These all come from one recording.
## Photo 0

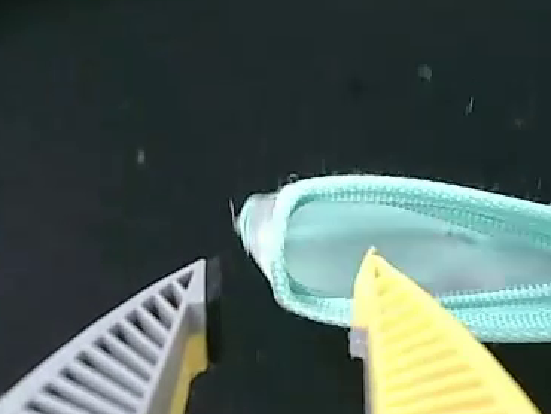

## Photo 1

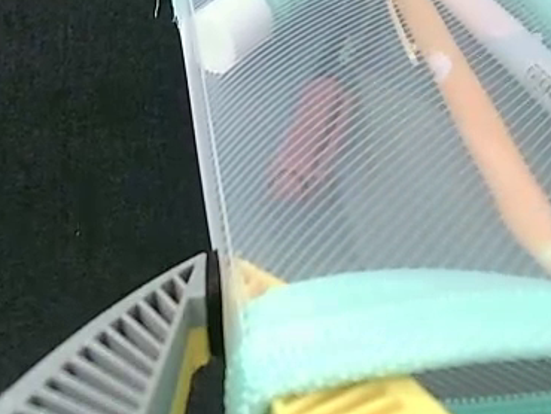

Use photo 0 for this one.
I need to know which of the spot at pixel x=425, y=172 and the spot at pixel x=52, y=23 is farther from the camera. The spot at pixel x=52, y=23 is deeper.
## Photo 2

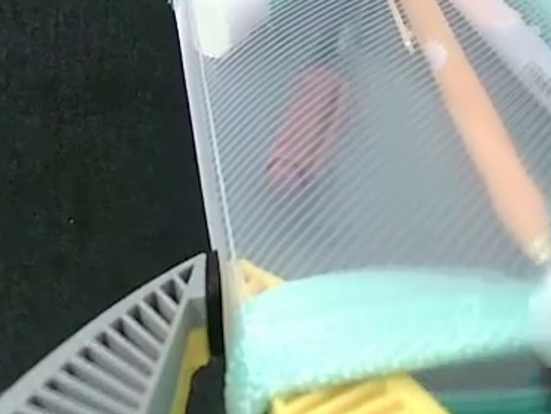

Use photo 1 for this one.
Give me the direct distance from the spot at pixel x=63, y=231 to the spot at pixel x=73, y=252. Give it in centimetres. They're about 0.9 cm apart.
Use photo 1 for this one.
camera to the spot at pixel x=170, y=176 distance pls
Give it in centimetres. Approximately 25.8 cm.
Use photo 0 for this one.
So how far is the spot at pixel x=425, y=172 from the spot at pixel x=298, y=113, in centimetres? They're about 8.4 cm apart.
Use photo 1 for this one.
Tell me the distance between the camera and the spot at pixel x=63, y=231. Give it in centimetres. The camera is 25.3 cm from the spot at pixel x=63, y=231.
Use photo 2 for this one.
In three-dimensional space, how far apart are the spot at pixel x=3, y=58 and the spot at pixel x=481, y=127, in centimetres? Around 18.4 cm, point to point.
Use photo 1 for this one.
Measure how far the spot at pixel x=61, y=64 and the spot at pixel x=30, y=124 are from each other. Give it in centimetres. Looks like 2.7 cm.
